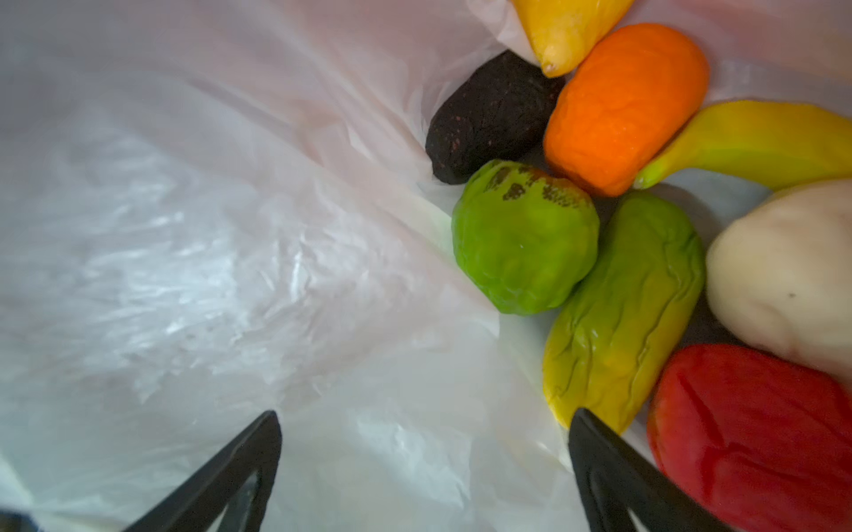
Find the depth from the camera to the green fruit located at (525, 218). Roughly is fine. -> Roughly 6 in.
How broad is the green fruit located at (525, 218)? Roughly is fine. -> Roughly 3 in.
